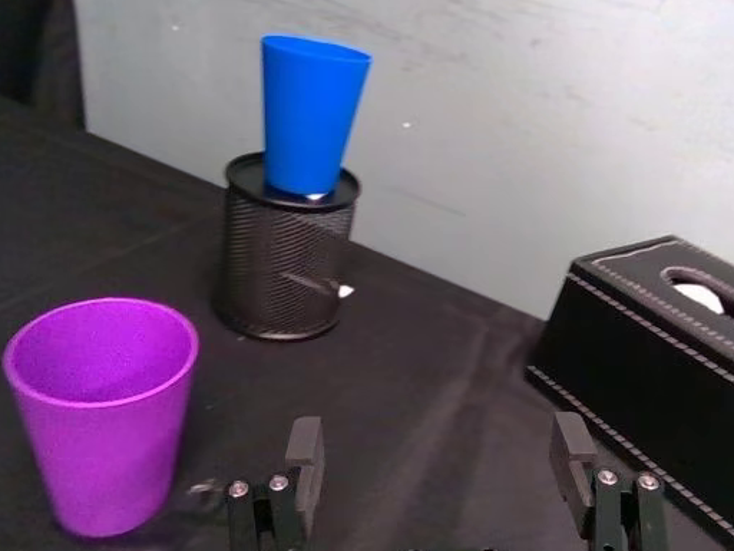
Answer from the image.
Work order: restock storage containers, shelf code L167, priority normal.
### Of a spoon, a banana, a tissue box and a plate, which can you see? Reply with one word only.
Tissue-box

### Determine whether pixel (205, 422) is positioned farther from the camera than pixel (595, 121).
No

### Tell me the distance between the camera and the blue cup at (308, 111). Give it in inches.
Estimated at 12 inches.

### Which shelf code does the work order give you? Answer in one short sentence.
The shelf code is L167.

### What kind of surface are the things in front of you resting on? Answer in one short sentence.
They are resting on a surface covered with dark cloth.

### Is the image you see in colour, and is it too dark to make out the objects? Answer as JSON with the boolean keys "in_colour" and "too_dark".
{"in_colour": true, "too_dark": false}

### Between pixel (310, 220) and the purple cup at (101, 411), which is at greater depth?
I'd go with pixel (310, 220).

